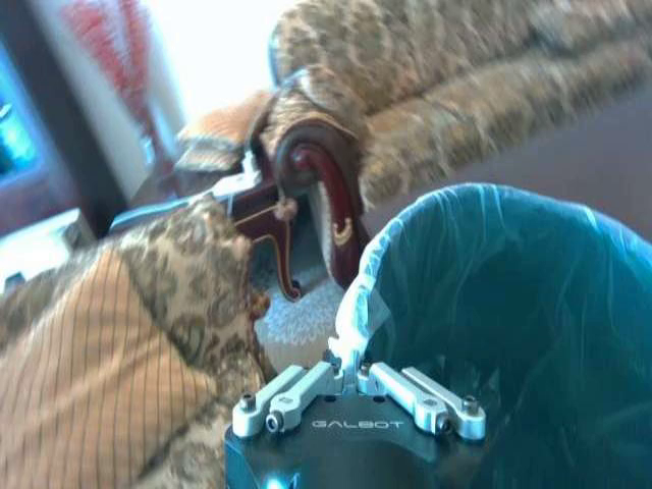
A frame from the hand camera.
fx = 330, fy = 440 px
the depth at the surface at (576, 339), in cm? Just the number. 27
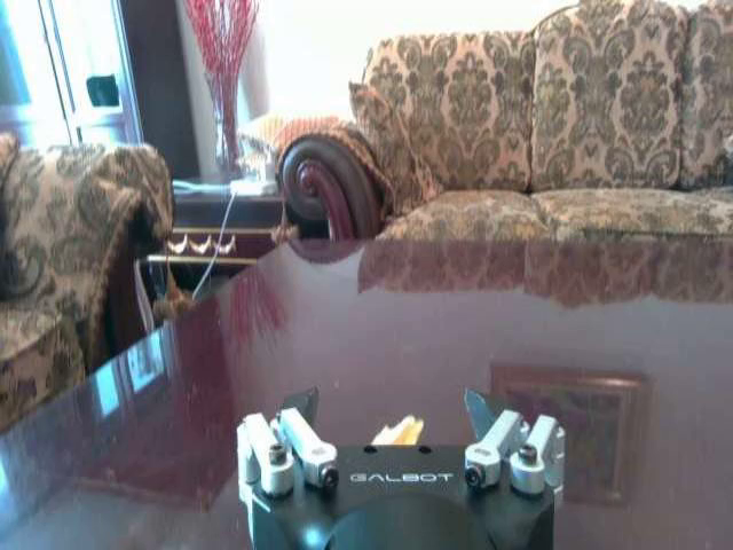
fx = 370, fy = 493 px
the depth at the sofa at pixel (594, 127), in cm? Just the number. 146
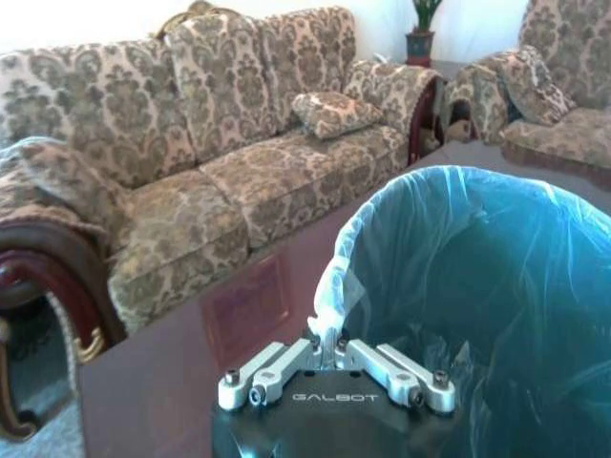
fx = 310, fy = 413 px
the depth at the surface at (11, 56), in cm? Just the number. 127
